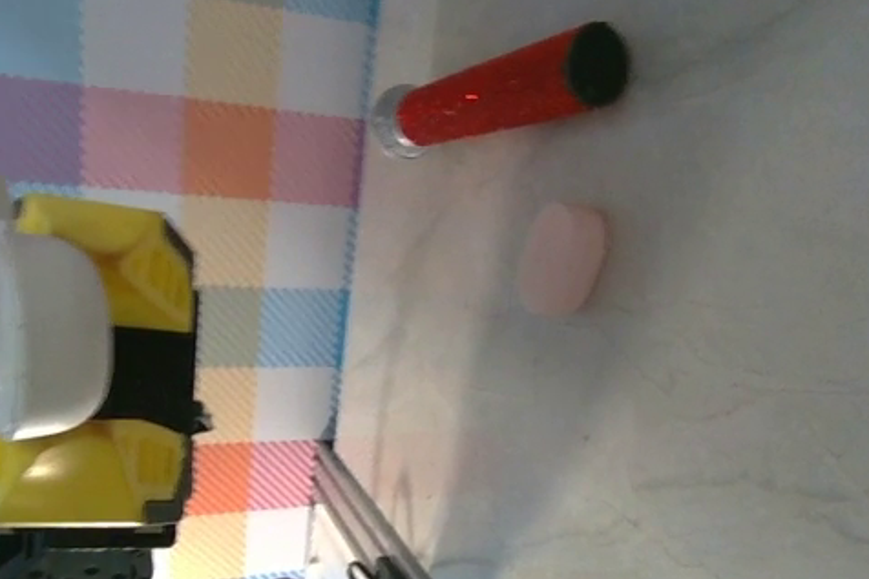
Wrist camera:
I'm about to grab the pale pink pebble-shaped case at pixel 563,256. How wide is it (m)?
roughly 0.042 m
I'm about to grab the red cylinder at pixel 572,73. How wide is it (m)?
roughly 0.037 m
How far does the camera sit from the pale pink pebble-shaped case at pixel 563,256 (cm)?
It's 35.8 cm away.
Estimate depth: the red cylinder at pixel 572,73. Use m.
I'd say 0.332 m.
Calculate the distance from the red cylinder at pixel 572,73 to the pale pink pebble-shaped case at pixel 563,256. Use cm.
My estimate is 8.5 cm.
